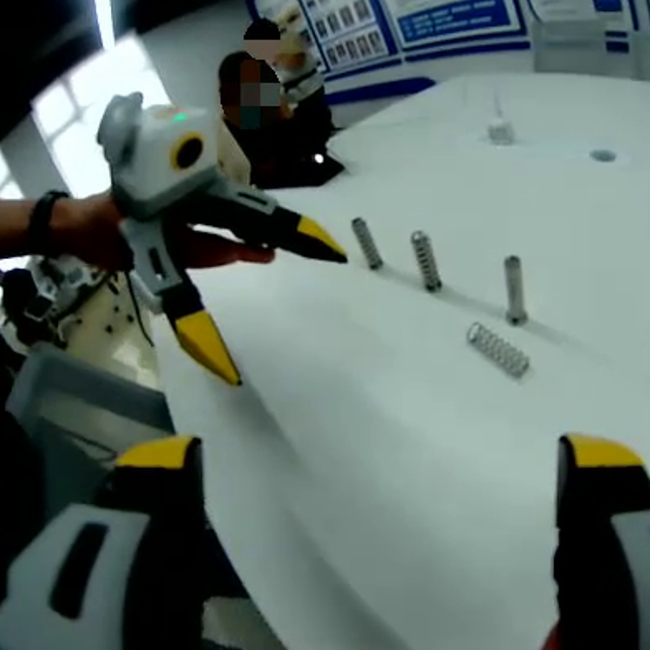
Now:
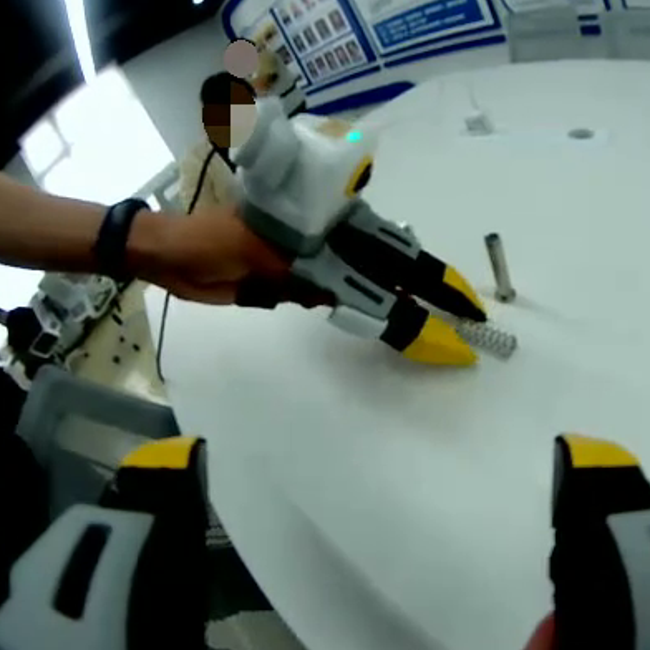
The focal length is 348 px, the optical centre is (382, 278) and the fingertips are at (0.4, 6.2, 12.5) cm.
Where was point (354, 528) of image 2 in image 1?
[348, 535]
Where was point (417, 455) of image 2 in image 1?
[419, 463]
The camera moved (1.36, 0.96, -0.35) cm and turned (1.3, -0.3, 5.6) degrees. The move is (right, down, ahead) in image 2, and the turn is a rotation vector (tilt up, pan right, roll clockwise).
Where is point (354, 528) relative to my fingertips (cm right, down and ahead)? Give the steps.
Same point in image 1: (348, 535)
Lens distortion: too large to triangulate
Depth ≈ 16.6 cm
Right of the camera ≈ -1.7 cm
Down from the camera ≈ 14.7 cm
From the fingertips = (right, down, depth) - fingertips = (-1.7, 14.7, 16.6) - (0.4, 6.2, 12.5) = (-2.1, 8.5, 4.1) cm
Would the fingertips close on that exact spot? no
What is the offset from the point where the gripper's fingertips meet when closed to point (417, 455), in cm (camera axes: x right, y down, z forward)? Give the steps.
Same point in image 1: (419, 463)
Lens distortion: too large to triangulate
Depth ≈ 19.1 cm
Right of the camera ≈ 2.1 cm
Down from the camera ≈ 10.7 cm
From the fingertips = (right, down, depth) - fingertips = (2.1, 10.7, 19.1) - (0.4, 6.2, 12.5) = (1.7, 4.5, 6.6) cm
Would the fingertips close on that exact spot? no
